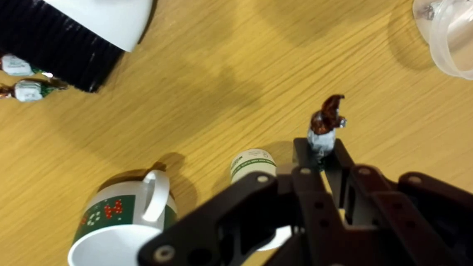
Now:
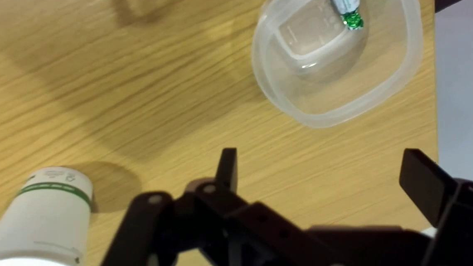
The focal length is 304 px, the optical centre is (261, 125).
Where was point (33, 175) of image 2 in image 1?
[241, 156]
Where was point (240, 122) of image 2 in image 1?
[386, 93]
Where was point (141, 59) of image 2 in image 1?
[325, 53]
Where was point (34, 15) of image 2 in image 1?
[265, 34]
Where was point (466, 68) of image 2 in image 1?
out of view
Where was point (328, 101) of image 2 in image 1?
[455, 65]
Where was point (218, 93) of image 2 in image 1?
[373, 72]
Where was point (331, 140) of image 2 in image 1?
[455, 100]
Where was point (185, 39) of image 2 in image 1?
[357, 32]
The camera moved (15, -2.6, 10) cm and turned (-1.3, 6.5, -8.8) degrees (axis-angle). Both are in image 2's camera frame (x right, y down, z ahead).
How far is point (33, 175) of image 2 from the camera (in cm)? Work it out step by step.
Same point in image 1: (241, 156)
Lens distortion: small
With the camera's turn undone = (241, 156) rotated by (1.3, -6.5, 8.8) degrees = (202, 143)
Shift in x = 202 − 33 = 169 px
Pixels from centre = 202 − 261 = -59 px
Depth = (focal length × move right − pixels from centre × move ahead) ÷ shift = (304 × 15 − (-59) × 10) ÷ 169 = (4560 − (-590)) ÷ 169 = 5150 ÷ 169 = 30.5 cm
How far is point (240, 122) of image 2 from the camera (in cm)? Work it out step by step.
Same point in image 1: (386, 93)
Lens distortion: small
With the camera's turn undone = (386, 93) rotated by (1.3, -6.5, 8.8) degrees = (351, 104)
Shift in x = 351 − 240 = 111 px
Pixels from centre = 351 − 261 = 90 px
Depth = (focal length × move right − pixels from centre × move ahead) ÷ shift = (304 × 15 − 90 × 10) ÷ 111 = (4560 − 900) ÷ 111 = 3660 ÷ 111 = 33.0 cm
